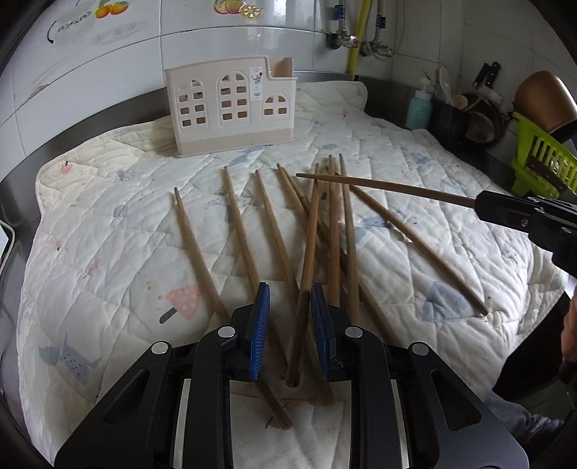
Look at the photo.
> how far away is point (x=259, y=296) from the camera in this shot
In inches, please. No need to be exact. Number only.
4
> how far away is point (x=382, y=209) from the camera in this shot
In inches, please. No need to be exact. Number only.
8
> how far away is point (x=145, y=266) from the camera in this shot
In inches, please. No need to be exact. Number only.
6
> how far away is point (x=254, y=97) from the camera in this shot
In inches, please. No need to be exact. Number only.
11
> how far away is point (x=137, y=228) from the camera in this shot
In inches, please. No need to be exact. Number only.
7
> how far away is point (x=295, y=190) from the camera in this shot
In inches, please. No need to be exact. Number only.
9
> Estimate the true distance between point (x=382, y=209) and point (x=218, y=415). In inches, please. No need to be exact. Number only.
8
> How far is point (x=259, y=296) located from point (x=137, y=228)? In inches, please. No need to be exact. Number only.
6
